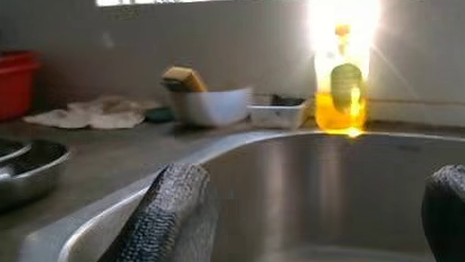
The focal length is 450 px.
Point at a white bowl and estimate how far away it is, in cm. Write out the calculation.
Position in the image: (206, 109)
Endpoints: (172, 110), (247, 106)
Size in the image = √((247 - 172)² + (110 - 106)²) = 75 px
Physical size ≈ 11.4 cm
Distance from the camera = focal length · physical size / size in the image = 450 · 11.4 / 75 = 68.4 cm
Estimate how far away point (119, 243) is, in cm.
6.7
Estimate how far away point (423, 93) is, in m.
0.649
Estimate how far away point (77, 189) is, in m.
0.432
